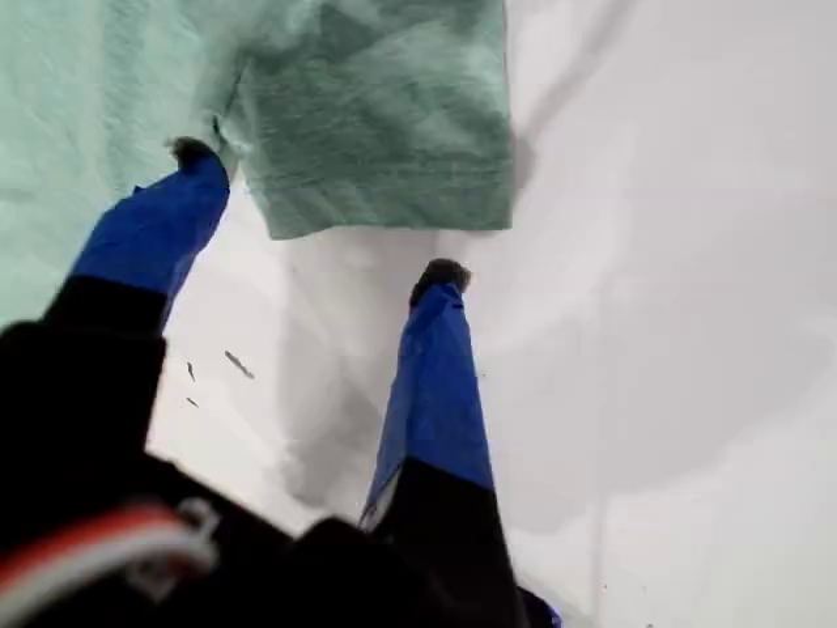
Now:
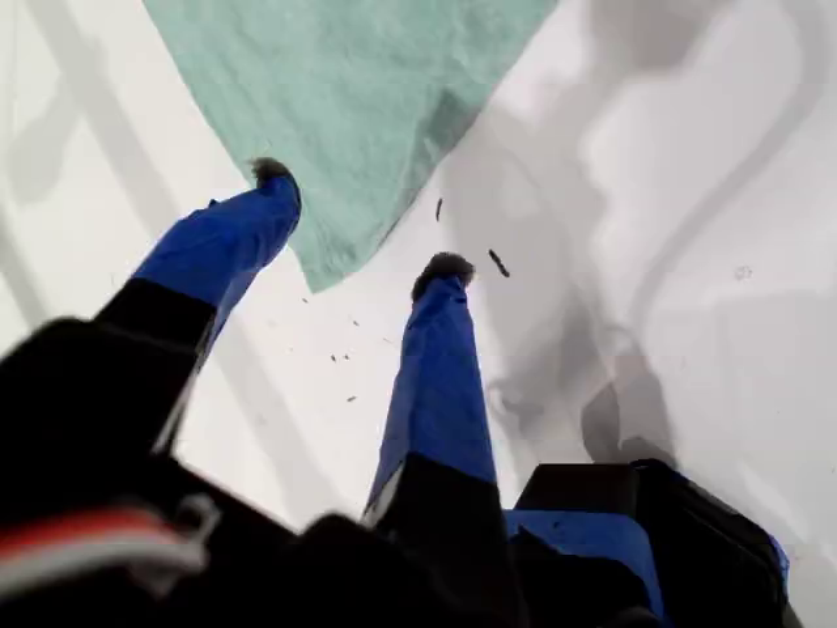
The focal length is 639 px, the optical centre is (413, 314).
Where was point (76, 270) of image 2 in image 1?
out of view
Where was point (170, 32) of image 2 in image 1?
out of view
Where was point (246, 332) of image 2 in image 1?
out of view
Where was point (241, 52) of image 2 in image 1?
out of view
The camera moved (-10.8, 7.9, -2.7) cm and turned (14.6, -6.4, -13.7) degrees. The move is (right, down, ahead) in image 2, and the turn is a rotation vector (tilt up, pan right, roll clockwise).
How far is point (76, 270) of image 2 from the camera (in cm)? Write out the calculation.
Same point in image 1: out of view, so can't triangulate
Depth by eye ≈ 41.2 cm
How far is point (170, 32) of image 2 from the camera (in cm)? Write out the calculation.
Same point in image 1: out of view, so can't triangulate
Depth by eye ≈ 34.4 cm
